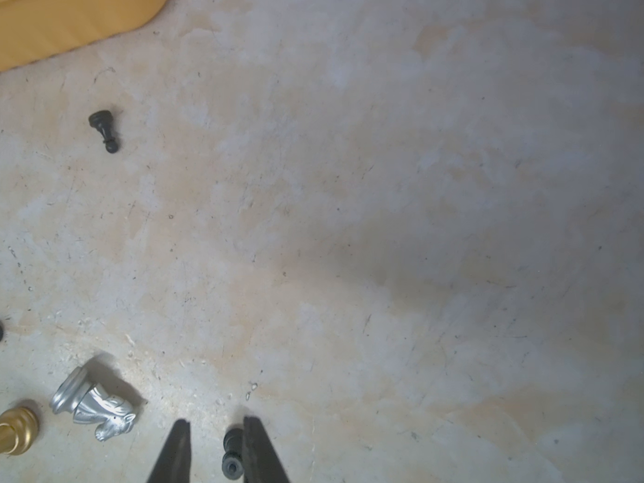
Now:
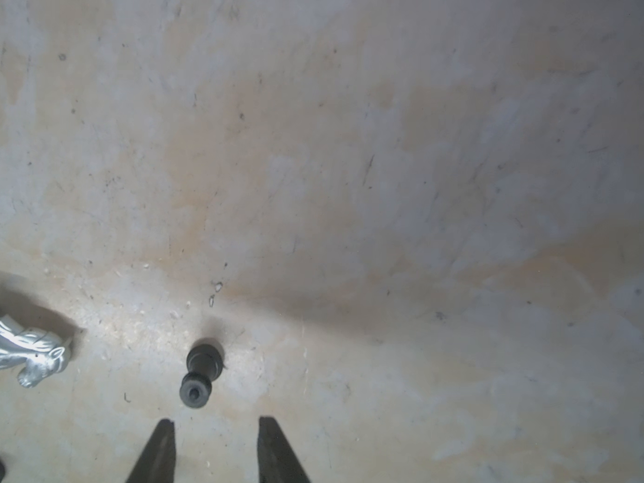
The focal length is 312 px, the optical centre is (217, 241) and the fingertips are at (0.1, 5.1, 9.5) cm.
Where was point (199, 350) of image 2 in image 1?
[234, 433]
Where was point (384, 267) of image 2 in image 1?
[375, 392]
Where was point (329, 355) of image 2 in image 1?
[331, 452]
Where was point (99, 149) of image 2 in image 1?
[184, 277]
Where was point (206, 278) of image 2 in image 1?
[246, 378]
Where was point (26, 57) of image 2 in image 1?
[147, 212]
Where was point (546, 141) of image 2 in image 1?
[486, 325]
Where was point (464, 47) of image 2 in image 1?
[432, 258]
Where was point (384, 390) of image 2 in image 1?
out of view
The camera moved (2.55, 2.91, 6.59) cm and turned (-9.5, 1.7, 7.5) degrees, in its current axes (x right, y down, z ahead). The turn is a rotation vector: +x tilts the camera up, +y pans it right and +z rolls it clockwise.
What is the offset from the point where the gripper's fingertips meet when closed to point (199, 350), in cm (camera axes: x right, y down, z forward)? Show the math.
Same point in image 1: (234, 433)
Lens distortion: small
Corrected for the turn = (234, 433) rotated by (9.5, -1.7, -7.5) degrees = (243, 365)
Disparity in x = 243 - 199 = 44 px
Pixels from centre = 243 - 217 = 26 px
Depth = (focal length · move right - pixels from centre · move ahead) / disparity = (312 · 2.55 - 26 · 6.59) / 44 = (795.6 - 171.34) / 44 = 624.26 / 44 = 14.2 cm
Right of the camera ≈ -0.8 cm
Down from the camera ≈ 4.6 cm
From the fingertips = (right, down, depth) - fingertips = (-0.8, 4.6, 14.2) - (0.1, 5.1, 9.5) = (-0.9, -0.5, 4.7) cm
Is that point where the fingertips would close? no
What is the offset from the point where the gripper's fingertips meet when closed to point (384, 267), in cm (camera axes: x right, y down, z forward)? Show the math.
Same point in image 1: (375, 392)
Lens distortion: small, but non-square pixels can throw off triangulation
Estimated depth ≈ 13.1 cm
Right of the camera = (x - centre x) · depth / focal length = (384 - 217) · 13.1 / 312 = 7.0 cm
Down from the camera = (y - centre y) · depth / focal length = (267 - 241) · 13.1 / 312 = 1.1 cm
From the fingertips = (right, down, depth) - fingertips = (7.0, 1.1, 13.1) - (0.1, 5.1, 9.5) = (6.9, -4.0, 3.6) cm
Is that point where the fingertips would close? no
